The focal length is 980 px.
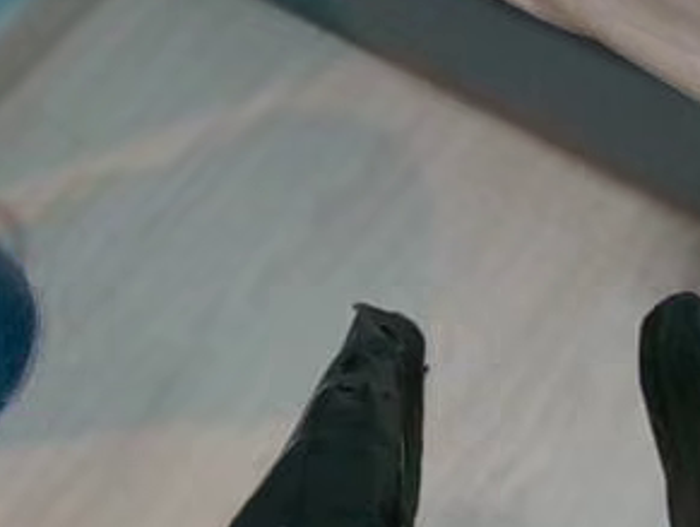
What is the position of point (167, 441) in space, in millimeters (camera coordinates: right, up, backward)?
(-156, -154, -865)

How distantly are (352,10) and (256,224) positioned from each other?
22.0 centimetres

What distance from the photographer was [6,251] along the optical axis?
1010mm

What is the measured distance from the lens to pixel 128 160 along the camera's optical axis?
1014mm

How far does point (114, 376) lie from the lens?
2.982 feet

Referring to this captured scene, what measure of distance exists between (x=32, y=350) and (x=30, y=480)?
12.6 centimetres

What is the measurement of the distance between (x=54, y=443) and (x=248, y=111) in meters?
0.363

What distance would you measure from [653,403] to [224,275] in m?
0.826

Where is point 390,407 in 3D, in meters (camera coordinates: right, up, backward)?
(0.004, -0.012, -0.083)

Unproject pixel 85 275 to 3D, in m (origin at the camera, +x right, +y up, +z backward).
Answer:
(-0.252, -0.012, -0.967)

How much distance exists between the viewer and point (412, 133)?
0.914m

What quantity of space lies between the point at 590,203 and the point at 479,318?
139 mm

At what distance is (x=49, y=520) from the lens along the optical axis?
2.854 feet

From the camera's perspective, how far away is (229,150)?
3.199ft

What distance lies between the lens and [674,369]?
0.300 ft

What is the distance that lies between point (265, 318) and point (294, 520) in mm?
813

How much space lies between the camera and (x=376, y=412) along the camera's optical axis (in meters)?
0.081

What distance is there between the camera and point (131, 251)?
3.156 ft
